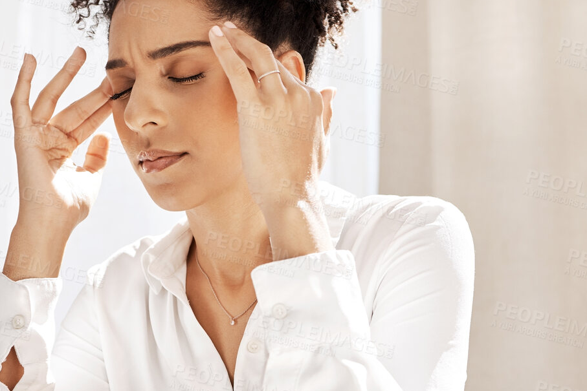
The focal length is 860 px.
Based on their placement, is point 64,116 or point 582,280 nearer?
point 64,116

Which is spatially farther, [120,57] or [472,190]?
[472,190]

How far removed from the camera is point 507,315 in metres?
2.14

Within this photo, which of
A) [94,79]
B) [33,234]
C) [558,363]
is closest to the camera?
[33,234]

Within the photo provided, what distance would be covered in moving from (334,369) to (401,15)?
5.41ft

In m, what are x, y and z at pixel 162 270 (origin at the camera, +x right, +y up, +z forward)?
(-0.21, -0.12, 1.37)

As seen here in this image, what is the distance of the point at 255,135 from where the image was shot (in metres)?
1.11

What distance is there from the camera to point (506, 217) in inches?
86.6

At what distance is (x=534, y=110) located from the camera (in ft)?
7.35

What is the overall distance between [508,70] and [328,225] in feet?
3.91

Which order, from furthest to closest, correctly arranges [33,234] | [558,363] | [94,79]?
1. [94,79]
2. [558,363]
3. [33,234]

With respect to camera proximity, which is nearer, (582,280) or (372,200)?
(372,200)

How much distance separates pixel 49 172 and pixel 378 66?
124cm

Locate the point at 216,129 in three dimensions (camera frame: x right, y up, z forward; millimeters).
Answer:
(-112, 95, 1267)

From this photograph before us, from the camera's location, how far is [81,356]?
140 cm

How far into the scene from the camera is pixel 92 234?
245cm

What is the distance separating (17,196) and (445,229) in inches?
75.3

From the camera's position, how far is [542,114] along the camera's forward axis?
7.31ft

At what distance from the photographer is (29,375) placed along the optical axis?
1.17 metres

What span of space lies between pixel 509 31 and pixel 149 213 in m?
1.10

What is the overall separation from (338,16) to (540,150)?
36.0 inches

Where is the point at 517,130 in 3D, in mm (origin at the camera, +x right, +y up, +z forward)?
(577, 166, 2251)

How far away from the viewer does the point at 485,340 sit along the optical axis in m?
2.14
